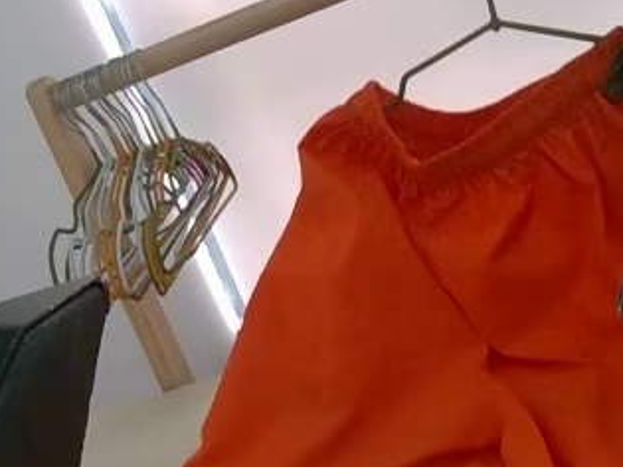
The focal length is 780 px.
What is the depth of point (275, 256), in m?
0.493
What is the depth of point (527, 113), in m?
0.448
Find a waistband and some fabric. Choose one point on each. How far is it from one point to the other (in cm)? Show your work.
Waistband: at (477, 139), depth ~ 45.3 cm
Fabric: at (434, 380), depth ~ 45.9 cm
Offset in the image plane ~ 14.3 cm
Depth offset = 45.9 - 45.3 = 0.6 cm
Straight-line distance = sqrt(offset in the image plane**2 + depth offset**2) = sqrt(14.3**2 + 0.6**2) = 14.3 cm
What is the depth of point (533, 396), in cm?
43.9
